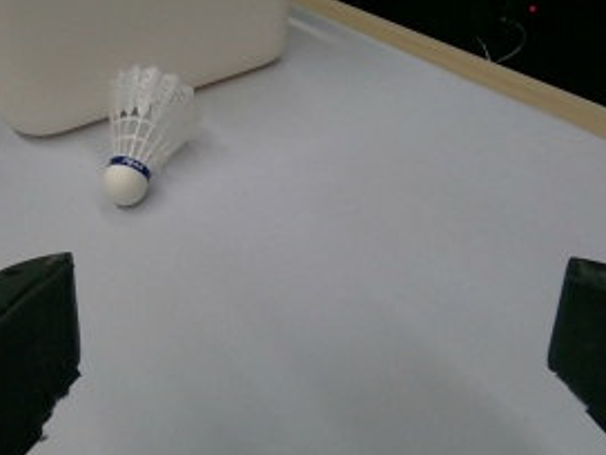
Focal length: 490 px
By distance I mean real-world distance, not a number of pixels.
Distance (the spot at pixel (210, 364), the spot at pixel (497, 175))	8.7 inches
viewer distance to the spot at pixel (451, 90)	15.9 inches
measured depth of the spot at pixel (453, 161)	13.1 inches
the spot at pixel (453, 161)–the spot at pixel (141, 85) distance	8.1 inches
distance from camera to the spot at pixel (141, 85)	11.2 inches
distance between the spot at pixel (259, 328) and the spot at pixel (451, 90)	10.9 inches
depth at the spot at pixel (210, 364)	8.3 inches
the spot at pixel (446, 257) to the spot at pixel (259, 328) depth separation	1.6 inches
